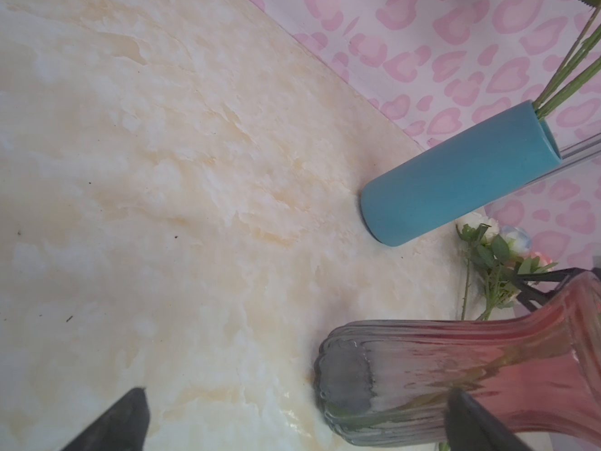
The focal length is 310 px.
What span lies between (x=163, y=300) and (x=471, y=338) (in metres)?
0.226

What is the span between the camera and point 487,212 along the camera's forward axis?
877 mm

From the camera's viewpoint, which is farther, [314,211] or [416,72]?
[416,72]

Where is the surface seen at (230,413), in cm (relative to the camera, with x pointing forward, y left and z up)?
(23.2, 5.4, -13.6)

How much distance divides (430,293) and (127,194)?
447mm

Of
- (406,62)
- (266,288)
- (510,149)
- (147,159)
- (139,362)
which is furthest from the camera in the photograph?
(406,62)

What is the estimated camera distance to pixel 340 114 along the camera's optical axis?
513 millimetres

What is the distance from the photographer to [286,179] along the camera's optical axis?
1.212 feet

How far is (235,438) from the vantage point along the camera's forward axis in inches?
9.00

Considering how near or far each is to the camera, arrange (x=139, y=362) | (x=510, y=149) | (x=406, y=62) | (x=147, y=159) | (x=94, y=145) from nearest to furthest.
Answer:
(x=139, y=362)
(x=94, y=145)
(x=147, y=159)
(x=510, y=149)
(x=406, y=62)

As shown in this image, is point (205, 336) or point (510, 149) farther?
point (510, 149)

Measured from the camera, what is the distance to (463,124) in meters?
0.693

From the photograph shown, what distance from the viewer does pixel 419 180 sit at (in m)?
0.381

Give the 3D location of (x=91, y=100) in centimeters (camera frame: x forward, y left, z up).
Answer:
(25.2, 17.4, 9.7)

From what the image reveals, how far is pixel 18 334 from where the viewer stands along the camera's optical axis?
0.568ft

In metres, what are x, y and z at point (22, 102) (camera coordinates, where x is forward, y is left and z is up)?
(0.218, 0.202, 0.084)

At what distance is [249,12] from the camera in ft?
1.469

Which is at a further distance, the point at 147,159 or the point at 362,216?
the point at 362,216

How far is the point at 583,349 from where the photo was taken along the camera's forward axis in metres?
0.152

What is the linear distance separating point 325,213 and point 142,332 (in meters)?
0.245

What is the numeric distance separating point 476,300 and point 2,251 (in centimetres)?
67.4

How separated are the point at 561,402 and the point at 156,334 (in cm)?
25.0

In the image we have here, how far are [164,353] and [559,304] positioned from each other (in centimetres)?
25.3
